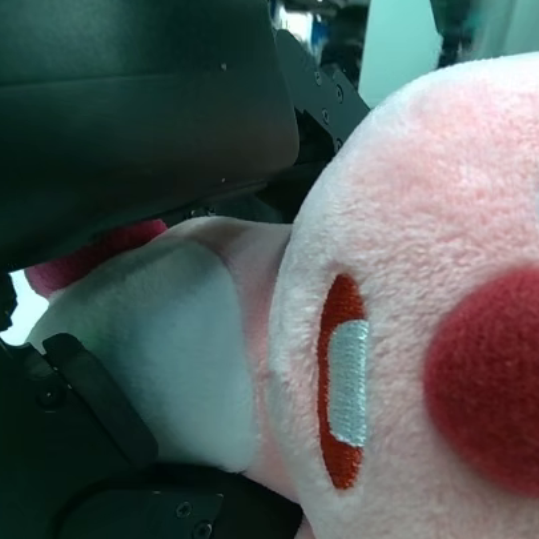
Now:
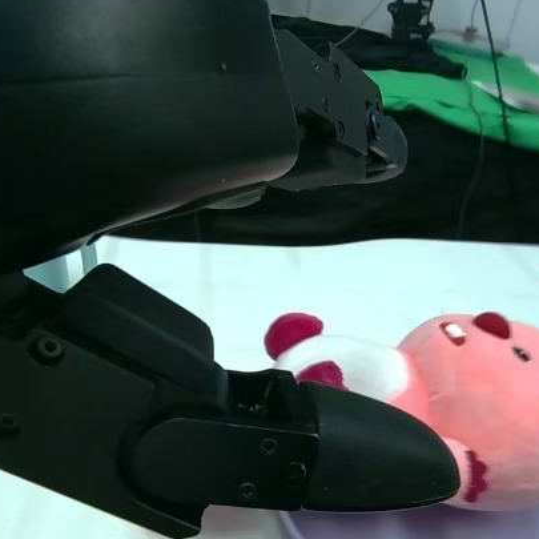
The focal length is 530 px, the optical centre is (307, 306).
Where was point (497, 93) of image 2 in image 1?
out of view
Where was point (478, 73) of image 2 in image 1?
out of view
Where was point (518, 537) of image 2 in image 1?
out of view
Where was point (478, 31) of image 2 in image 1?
out of view
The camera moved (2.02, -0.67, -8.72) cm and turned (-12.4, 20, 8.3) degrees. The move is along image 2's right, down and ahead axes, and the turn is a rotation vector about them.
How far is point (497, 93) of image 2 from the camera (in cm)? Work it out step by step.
Match in image 1: out of view, so can't triangulate
Estimated depth: about 101.7 cm
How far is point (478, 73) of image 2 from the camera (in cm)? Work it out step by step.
Match in image 1: out of view, so can't triangulate
Estimated depth: about 119.4 cm
